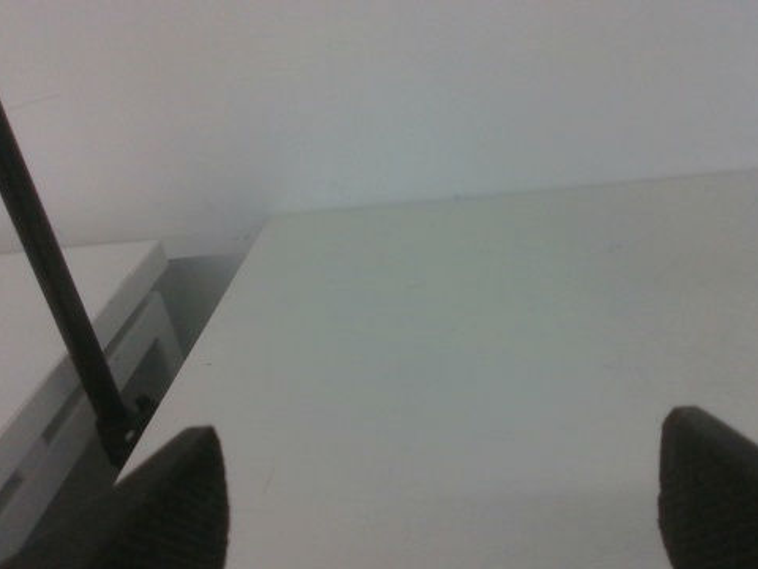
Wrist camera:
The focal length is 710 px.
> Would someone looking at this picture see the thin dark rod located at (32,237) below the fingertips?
no
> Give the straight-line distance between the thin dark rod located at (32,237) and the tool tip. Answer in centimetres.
40.1 cm
